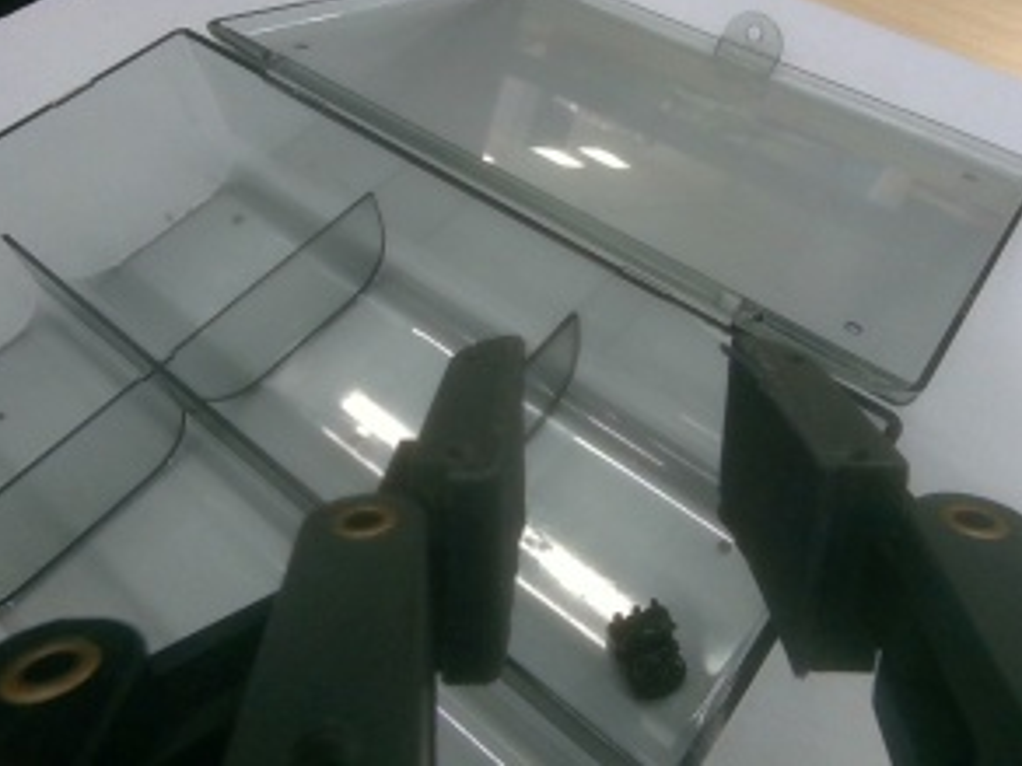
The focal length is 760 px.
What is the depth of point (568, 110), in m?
0.23
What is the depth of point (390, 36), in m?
0.24
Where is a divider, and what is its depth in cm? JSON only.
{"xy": [274, 299], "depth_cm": 16.8}
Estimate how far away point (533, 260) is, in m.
0.16
